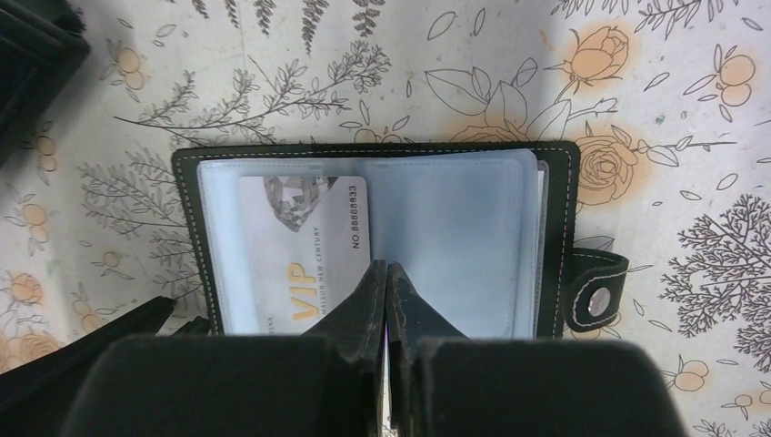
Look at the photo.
Suppose someone mistakenly exchanged the positions of the wallet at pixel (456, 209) and the white credit card at pixel (304, 213). Would the white credit card at pixel (304, 213) end up on the left or right of the wallet from this camera's view?
right
If I want to set a napkin beside the white credit card at pixel (304, 213) on the side facing the wallet, which side of the white credit card at pixel (304, 213) is that in the image, right or left?
right
For a narrow frame that holds only half the photo, left or right, which half should go in so the part of the card holder at pixel (582, 273) is excluded?
left
